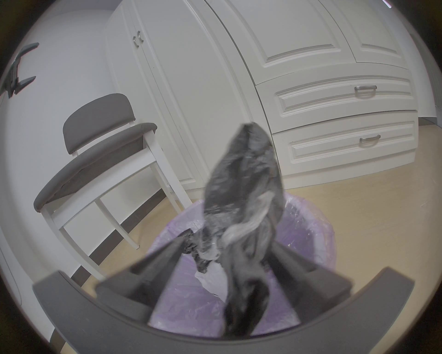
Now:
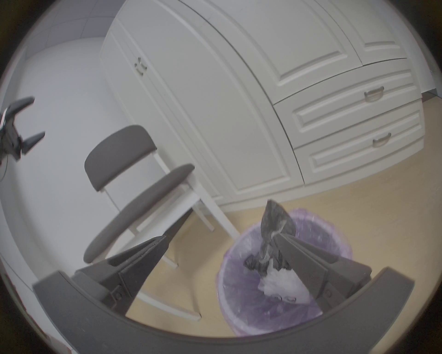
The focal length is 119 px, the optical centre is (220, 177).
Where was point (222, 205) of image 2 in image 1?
[194, 190]
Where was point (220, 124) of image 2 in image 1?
[201, 100]
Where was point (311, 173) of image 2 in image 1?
[289, 163]
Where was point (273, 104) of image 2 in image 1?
[256, 84]
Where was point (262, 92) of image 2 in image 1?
[246, 72]
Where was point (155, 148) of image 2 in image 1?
[134, 118]
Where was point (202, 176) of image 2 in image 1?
[176, 154]
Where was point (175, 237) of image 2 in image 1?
[144, 219]
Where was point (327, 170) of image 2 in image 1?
[306, 163]
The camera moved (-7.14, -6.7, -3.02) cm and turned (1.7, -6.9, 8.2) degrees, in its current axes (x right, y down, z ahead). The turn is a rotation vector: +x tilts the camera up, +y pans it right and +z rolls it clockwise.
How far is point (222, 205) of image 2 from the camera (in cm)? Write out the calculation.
Match in image 1: (194, 190)
Lens distortion: small
With the camera's turn undone = (194, 190) rotated by (-1.7, 6.9, -8.2) degrees = (211, 196)
Disparity in x = 211 - 222 = -11 px
Pixels from centre = 211 - 220 = -9 px
Depth = (focal length · move right - pixels from centre · move ahead) / disparity = (119 · (-7.14) - (-9) · (-3.02)) / (-11) = (-849.66 - 27.18) / (-11) = -876.84 / (-11) = 79.7 cm
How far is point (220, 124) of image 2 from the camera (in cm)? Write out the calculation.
Match in image 1: (201, 100)
Lens distortion: too large to triangulate
Depth ≈ 48.5 cm
